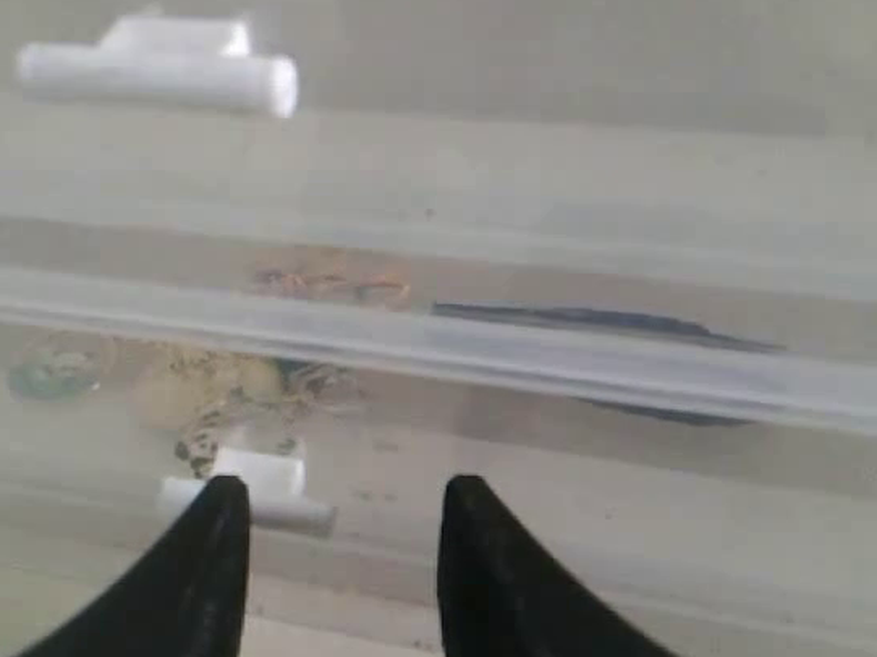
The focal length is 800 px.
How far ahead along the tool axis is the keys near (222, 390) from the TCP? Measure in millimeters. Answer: ~72 mm
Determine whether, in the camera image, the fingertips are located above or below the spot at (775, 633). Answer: above
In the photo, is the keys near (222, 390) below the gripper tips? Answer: no
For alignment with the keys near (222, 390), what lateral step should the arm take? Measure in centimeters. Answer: 3.1 cm to the left
